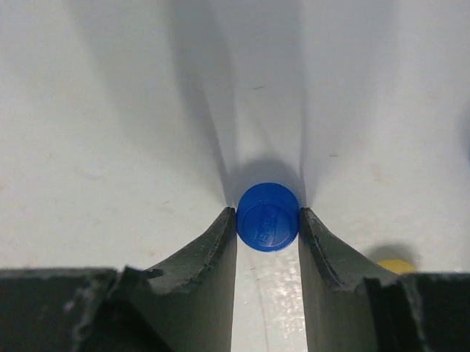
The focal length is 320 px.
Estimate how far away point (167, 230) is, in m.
0.165
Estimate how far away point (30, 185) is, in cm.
15.8
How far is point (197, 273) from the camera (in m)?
0.076
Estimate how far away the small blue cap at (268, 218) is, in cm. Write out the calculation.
Real span ≈ 3.1 cm
Edges: (268, 182), (268, 251)
Span in pixels = 251 - 182 = 69 px
Distance from the camera = focal length × real span / span in pixels = 320 × 3.1 / 69 = 14.4 cm
